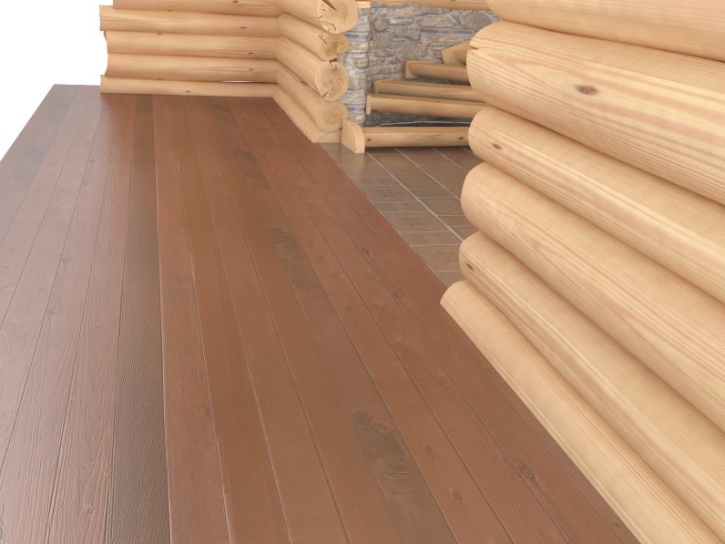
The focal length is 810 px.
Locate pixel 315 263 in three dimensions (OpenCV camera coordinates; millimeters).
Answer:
(-307, -54, 5323)

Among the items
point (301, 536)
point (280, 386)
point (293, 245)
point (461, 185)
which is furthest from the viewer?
point (461, 185)

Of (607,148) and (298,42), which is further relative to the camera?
(298,42)

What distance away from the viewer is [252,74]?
11.4m

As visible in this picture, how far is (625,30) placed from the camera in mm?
3174

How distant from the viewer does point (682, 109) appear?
2614 millimetres

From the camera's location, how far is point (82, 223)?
5.84 meters

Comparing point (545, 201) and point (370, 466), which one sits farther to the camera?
point (545, 201)

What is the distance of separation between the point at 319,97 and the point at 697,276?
6.96 metres

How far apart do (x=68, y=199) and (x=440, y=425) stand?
4.07m

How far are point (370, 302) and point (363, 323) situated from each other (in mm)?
305

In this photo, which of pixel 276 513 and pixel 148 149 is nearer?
pixel 276 513

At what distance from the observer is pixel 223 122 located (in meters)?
9.64

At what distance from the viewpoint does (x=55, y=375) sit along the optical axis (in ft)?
12.4

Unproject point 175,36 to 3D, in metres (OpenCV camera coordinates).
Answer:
(-2.55, -3.20, 11.07)

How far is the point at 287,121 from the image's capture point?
32.6 feet

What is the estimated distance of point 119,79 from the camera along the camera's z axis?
1112 cm

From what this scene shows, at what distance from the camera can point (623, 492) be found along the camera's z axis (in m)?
2.98

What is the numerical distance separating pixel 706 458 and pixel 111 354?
273 centimetres

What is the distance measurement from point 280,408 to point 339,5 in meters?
5.84

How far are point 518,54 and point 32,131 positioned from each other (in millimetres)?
6346

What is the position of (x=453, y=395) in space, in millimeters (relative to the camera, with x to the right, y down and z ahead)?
(424, 579, 3768)

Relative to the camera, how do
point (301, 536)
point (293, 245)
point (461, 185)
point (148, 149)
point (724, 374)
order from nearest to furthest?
point (724, 374), point (301, 536), point (293, 245), point (461, 185), point (148, 149)
